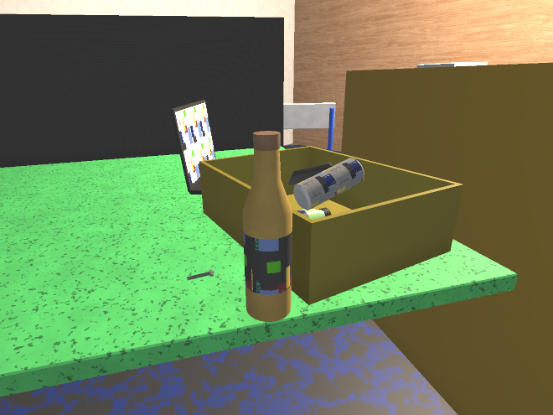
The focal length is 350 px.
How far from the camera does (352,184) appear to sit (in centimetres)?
67.1

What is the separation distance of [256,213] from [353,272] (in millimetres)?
190

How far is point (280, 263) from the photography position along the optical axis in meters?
0.42

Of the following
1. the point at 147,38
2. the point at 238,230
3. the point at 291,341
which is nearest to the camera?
the point at 238,230

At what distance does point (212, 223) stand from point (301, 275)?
1.028 feet

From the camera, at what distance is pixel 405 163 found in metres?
1.24

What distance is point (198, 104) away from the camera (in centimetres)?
106.4

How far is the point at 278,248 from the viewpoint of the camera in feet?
1.34

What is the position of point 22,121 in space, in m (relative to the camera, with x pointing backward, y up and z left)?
(-1.184, 0.305, 0.907)

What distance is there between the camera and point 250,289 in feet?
1.42

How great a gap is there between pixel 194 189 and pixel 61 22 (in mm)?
799

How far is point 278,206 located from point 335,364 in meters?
1.11

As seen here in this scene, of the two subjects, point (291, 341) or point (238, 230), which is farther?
point (291, 341)

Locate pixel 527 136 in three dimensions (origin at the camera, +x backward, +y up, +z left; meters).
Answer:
(-0.833, 0.161, -0.566)

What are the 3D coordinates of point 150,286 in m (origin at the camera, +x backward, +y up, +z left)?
(-0.510, -0.118, 0.189)

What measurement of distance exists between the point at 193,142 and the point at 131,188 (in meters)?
0.22

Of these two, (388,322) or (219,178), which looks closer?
(219,178)

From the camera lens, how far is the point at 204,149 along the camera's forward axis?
3.536 feet

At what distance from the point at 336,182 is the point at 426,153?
2.033 feet

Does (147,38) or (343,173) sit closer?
(343,173)

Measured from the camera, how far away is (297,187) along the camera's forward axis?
64.4 cm

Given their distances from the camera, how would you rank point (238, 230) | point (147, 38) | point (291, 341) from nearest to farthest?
point (238, 230), point (147, 38), point (291, 341)

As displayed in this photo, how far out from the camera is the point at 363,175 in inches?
26.62
